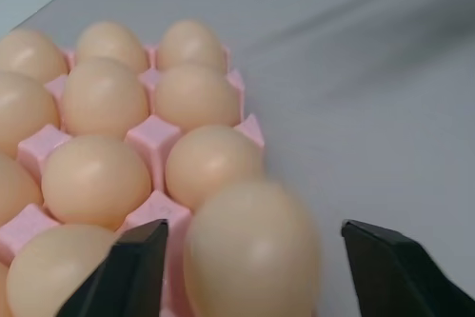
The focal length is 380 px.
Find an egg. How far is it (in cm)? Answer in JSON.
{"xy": [252, 241], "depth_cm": 9.4}
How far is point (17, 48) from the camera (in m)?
0.187
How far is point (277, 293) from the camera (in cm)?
9.1
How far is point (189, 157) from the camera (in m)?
0.128
